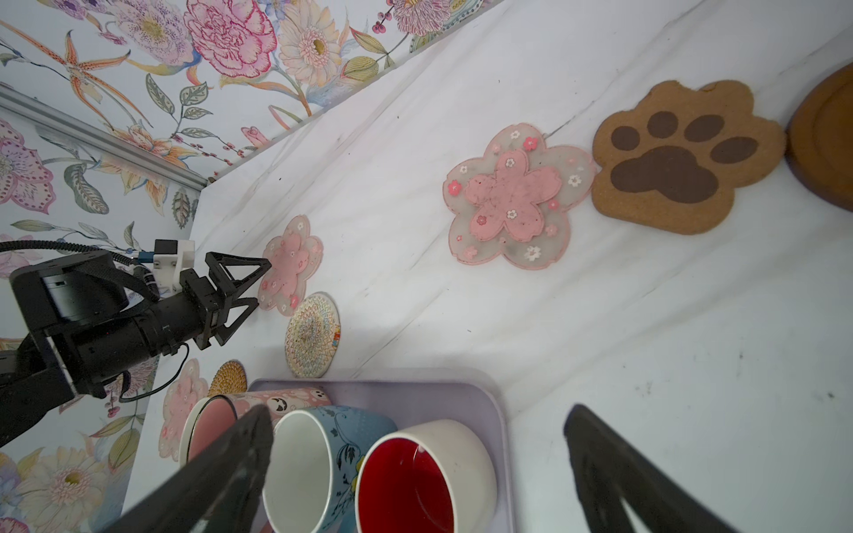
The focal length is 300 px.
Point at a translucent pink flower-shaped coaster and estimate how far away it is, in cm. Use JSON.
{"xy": [511, 191], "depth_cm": 31.0}
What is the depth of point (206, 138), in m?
0.686
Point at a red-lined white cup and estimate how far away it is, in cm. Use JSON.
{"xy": [428, 483], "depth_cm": 26.4}
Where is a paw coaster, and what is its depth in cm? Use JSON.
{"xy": [682, 149], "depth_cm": 23.7}
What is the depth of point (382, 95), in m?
0.476
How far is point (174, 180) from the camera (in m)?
0.776
